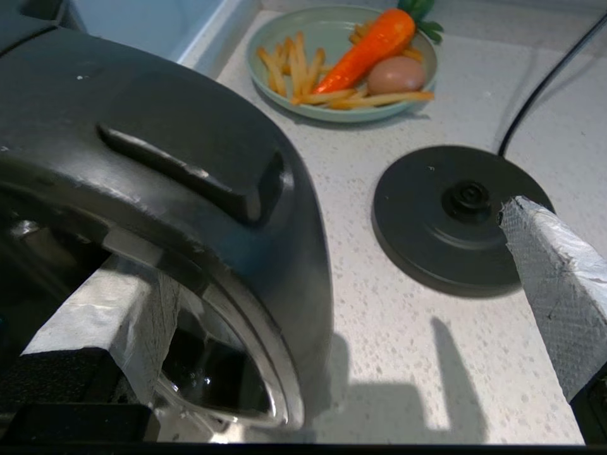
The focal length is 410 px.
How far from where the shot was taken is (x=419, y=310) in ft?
0.92

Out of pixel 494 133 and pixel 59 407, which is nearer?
pixel 59 407

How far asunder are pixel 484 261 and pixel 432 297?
0.144ft

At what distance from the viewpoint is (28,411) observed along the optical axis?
0.07 meters

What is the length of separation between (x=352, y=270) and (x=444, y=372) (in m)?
0.09

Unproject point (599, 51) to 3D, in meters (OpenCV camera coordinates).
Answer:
(0.337, -0.200, 0.455)

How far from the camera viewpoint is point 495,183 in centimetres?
32.3

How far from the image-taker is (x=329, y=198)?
0.34 meters

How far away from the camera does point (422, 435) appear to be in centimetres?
23.5

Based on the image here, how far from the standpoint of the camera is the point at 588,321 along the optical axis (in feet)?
0.28

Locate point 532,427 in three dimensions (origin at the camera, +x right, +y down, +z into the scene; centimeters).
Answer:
(13.6, 11.9, 23.5)

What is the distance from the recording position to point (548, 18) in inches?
17.93

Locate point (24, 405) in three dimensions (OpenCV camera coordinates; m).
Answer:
(-0.047, 0.030, 0.069)

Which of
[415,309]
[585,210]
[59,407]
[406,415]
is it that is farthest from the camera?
[585,210]

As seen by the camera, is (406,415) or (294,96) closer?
(406,415)

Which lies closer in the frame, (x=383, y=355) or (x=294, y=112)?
(x=383, y=355)

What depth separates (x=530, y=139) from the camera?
0.38m

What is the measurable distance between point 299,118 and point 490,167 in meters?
0.18

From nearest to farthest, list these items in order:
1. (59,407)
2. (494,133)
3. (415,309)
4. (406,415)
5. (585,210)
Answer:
1. (59,407)
2. (406,415)
3. (415,309)
4. (585,210)
5. (494,133)

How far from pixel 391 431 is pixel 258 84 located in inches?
12.56

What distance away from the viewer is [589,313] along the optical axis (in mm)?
84

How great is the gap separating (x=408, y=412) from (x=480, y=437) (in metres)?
0.04

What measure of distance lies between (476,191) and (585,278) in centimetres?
22.6
